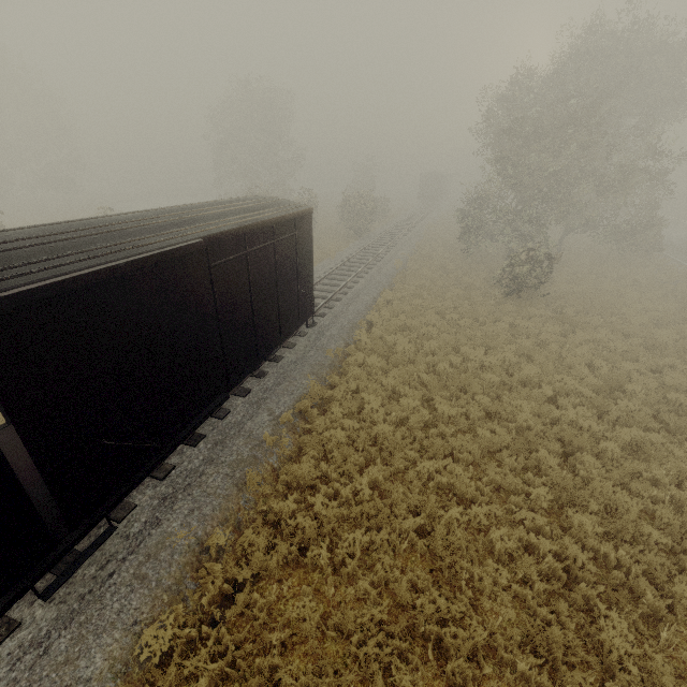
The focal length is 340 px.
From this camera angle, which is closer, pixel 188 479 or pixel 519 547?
pixel 519 547

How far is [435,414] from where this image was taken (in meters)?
10.3

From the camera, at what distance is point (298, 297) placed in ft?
36.6

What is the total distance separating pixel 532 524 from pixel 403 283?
1633 centimetres

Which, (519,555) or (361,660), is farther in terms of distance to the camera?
(519,555)

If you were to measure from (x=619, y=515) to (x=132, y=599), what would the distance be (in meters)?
9.27

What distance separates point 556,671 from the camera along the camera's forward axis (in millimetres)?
5223

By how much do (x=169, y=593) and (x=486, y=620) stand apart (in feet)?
17.5

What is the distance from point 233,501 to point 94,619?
2632mm

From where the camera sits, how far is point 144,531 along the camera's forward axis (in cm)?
644

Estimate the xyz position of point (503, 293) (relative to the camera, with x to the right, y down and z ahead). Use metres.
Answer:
(8.71, -2.71, 18.64)

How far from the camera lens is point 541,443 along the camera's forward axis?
29.3 ft

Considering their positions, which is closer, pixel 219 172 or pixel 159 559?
pixel 159 559

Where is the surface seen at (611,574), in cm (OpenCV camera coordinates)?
(498, 430, 639)

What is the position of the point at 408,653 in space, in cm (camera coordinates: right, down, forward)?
(99, 472, 523)

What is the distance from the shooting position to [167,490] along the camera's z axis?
717 centimetres

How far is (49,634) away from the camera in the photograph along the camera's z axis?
502 cm

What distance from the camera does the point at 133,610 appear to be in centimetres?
538

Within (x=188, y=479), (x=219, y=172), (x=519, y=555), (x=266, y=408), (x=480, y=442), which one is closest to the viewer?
(x=519, y=555)

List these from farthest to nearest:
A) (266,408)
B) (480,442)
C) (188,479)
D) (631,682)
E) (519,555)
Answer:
(266,408)
(480,442)
(188,479)
(519,555)
(631,682)

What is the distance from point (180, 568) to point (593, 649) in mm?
6882

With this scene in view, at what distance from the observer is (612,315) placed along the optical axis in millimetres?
17688

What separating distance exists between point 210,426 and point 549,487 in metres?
8.48
